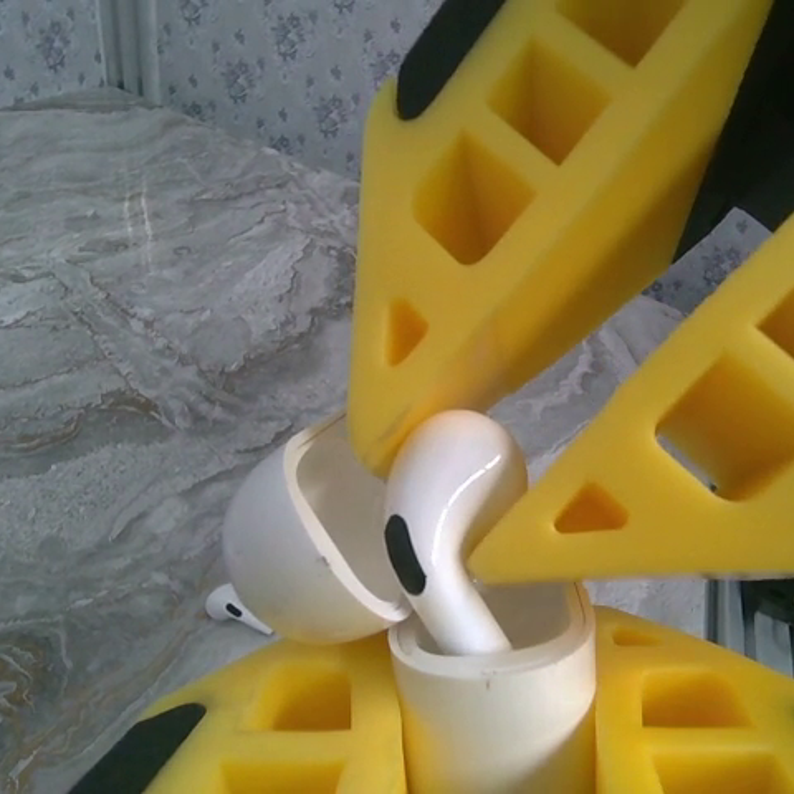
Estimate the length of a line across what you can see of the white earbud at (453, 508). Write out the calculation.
Real size ≈ 2.4 cm
Edge pixels: (441, 649), (463, 410)
Apparent size = sqrt((463 - 441)^2 + (649 - 410)^2) = 240 px
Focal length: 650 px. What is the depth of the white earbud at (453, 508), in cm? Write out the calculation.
Depth = focal length * real size / apparent size = 650 * 2.4 / 240 = 6.5 cm
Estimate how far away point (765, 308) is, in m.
0.054
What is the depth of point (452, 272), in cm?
6.4
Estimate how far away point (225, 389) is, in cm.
40.5
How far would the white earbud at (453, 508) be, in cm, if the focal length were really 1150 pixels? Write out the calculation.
Depth = focal length * real size / apparent size = 1150 * 2.4 / 240 = 11.5 cm
